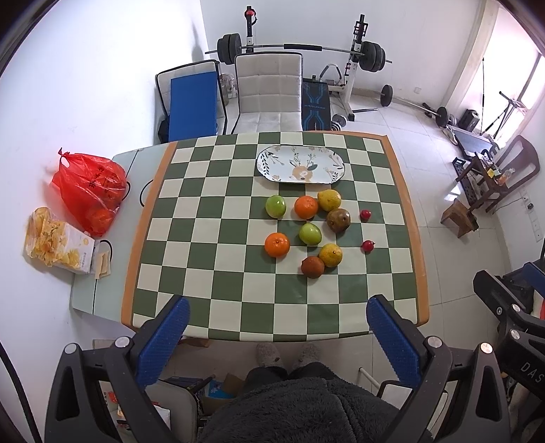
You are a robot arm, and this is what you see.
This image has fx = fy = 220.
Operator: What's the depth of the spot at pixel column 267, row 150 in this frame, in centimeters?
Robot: The spot at pixel column 267, row 150 sits about 67.9 cm away.
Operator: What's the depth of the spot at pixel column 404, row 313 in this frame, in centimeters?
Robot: The spot at pixel column 404, row 313 sits about 45.8 cm away.
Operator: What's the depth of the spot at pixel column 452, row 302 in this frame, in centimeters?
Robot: The spot at pixel column 452, row 302 sits about 107.0 cm away.
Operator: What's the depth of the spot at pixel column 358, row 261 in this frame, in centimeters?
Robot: The spot at pixel column 358, row 261 sits about 52.9 cm away.
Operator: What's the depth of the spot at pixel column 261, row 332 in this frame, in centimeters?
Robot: The spot at pixel column 261, row 332 sits about 45.8 cm away.
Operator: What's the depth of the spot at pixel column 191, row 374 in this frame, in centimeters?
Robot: The spot at pixel column 191, row 374 sits about 95.1 cm away.
